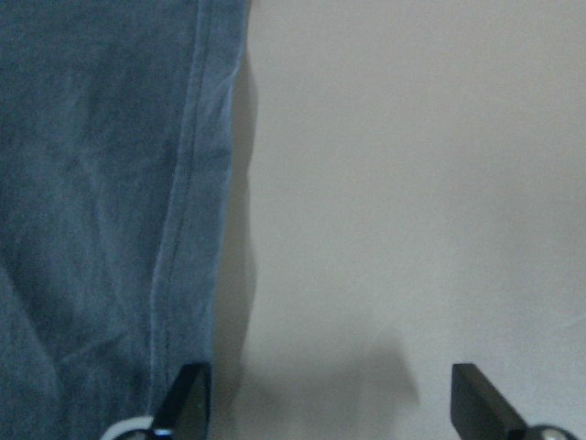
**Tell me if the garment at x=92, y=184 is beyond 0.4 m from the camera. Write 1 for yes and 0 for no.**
0

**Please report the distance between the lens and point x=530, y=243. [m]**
Approximately 0.180 m.

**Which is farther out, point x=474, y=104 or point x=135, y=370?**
Point x=474, y=104 is farther.

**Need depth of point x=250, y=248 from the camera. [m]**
I'd estimate 0.170 m.

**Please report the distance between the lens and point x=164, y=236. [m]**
0.173 m from the camera.

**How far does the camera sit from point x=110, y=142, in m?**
About 0.184 m from the camera.

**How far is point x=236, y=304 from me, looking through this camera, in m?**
Estimated at 0.162 m.

